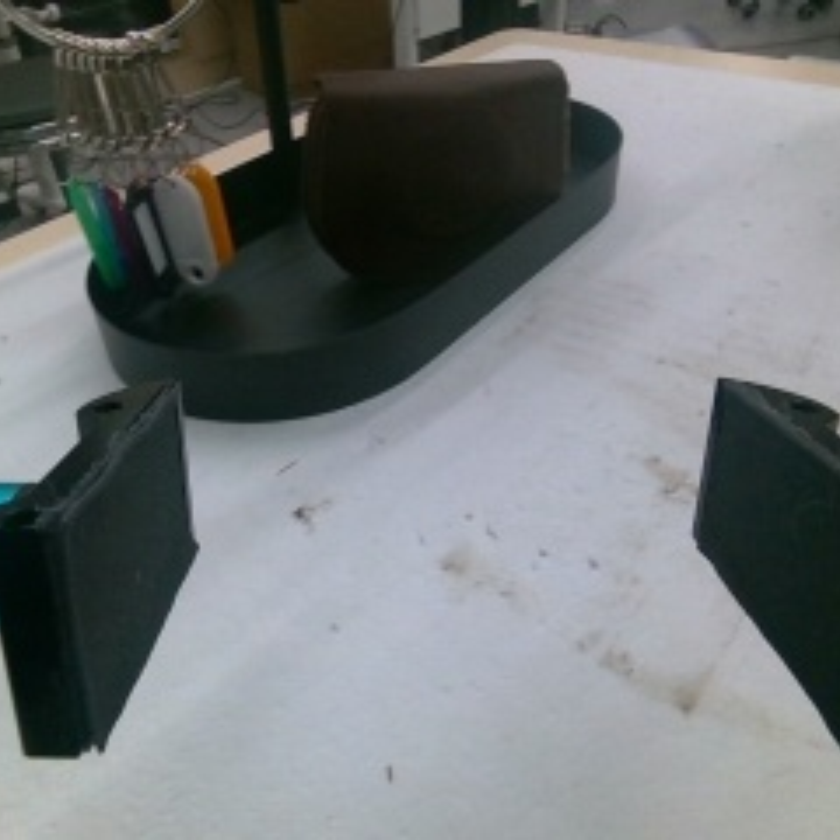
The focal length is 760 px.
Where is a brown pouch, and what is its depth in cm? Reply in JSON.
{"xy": [435, 141], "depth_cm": 29.4}
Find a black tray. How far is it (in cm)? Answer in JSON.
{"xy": [309, 358], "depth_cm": 26.0}
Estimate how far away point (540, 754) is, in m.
0.175
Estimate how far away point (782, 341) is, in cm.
29.0
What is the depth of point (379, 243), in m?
0.319
